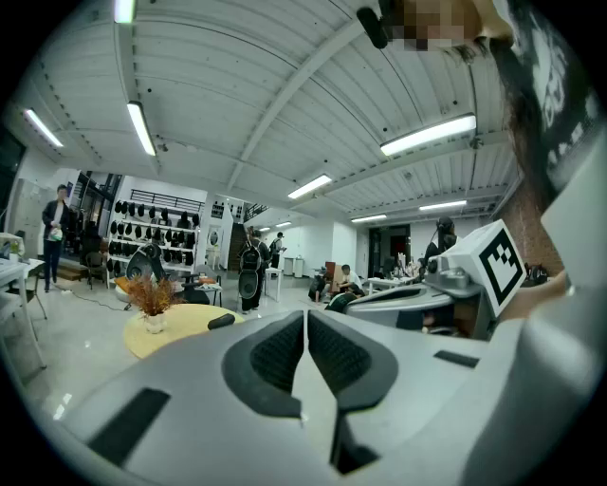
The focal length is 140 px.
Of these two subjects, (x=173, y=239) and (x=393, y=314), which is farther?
(x=173, y=239)

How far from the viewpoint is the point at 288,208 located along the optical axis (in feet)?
14.457

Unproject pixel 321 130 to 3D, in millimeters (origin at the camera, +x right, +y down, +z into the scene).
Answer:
(249, -1552, 1710)

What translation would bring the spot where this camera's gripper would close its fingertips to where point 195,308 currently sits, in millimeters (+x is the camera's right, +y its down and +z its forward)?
(-668, 357, 592)

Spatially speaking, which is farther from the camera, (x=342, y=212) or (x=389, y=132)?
(x=342, y=212)

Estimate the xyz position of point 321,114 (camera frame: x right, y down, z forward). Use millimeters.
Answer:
(211, -1590, 1444)

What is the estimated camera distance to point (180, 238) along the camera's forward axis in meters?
2.402

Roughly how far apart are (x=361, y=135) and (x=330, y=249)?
10.959 ft

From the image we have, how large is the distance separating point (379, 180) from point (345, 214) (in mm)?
2096

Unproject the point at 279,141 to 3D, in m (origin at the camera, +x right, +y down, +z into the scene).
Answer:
(-0.395, -1.573, 1.990)

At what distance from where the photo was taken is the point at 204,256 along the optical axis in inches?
122.92

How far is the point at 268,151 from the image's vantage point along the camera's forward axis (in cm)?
221.9

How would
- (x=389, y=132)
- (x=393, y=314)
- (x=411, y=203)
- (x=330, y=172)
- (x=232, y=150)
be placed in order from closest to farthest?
(x=393, y=314)
(x=389, y=132)
(x=232, y=150)
(x=330, y=172)
(x=411, y=203)

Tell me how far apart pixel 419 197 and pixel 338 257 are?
2997 mm

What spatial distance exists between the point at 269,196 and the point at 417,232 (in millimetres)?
5189

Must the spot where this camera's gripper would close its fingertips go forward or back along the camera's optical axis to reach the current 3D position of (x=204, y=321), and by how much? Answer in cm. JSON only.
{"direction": "forward", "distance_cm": 47.9}

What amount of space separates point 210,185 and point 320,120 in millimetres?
3146

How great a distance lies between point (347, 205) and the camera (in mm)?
4428

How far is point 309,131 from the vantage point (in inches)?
68.99

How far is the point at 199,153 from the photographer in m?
2.135

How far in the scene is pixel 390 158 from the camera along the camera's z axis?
6.691ft

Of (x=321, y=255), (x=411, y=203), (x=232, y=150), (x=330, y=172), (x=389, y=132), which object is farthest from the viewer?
(x=321, y=255)

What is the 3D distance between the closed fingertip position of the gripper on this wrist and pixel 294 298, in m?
3.598

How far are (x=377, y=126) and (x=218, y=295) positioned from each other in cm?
394.6

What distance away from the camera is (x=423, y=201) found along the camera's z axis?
3.108 m

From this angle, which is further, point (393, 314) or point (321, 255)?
point (321, 255)

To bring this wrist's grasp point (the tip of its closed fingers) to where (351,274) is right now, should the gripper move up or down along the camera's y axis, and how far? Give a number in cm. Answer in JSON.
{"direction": "down", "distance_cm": 90.0}
